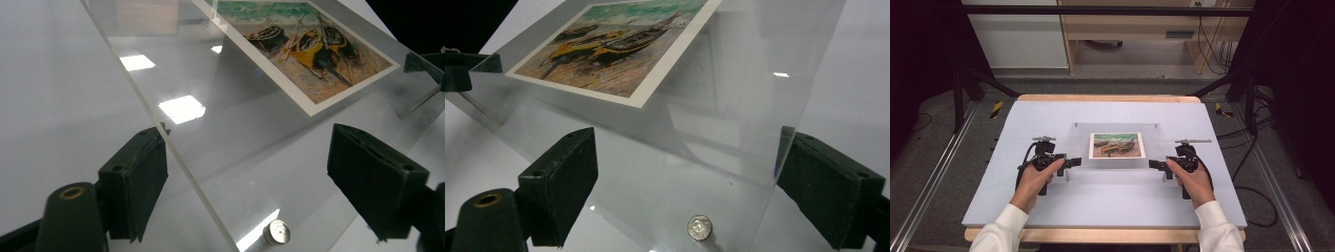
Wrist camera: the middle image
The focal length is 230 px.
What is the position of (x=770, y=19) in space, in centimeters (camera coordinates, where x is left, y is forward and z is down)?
(-8.0, 17.6, -8.3)

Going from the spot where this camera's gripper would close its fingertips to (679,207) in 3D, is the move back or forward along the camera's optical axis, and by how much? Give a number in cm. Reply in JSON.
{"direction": "forward", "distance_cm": 3.3}

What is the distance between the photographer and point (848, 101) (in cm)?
12.8

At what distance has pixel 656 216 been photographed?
0.492 ft

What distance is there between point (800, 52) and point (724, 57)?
5.2 cm

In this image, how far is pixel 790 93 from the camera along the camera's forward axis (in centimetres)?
14.5

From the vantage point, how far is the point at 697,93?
0.177m

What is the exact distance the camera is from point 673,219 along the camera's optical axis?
144 mm

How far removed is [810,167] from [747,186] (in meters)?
0.060

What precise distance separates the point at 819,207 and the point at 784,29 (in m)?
0.138

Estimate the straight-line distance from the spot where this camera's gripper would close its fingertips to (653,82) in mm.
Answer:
42

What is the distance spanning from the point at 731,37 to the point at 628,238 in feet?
0.559

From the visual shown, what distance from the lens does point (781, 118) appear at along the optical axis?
14.0 centimetres

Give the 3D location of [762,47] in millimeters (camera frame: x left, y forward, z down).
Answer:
(-71, 168, -58)

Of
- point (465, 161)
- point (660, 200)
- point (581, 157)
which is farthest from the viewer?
point (465, 161)

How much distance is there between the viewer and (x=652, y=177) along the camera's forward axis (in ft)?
0.537

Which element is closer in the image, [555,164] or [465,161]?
[555,164]

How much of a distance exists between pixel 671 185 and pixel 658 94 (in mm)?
78

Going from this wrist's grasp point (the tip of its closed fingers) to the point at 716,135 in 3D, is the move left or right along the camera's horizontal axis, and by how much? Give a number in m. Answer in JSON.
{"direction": "right", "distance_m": 0.025}

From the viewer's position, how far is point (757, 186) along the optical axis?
13.1cm

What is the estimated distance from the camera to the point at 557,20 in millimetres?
346

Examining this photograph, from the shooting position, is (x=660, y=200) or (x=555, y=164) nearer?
(x=555, y=164)

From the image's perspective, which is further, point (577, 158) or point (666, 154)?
point (666, 154)

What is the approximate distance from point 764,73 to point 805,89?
2.9 cm

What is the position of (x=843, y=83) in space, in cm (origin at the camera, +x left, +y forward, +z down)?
(-10.4, 13.3, -2.6)

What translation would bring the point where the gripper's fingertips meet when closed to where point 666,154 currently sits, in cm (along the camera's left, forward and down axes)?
(0.9, 5.4, 1.2)

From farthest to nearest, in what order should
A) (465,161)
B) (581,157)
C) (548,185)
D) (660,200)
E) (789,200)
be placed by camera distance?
1. (465,161)
2. (660,200)
3. (789,200)
4. (581,157)
5. (548,185)
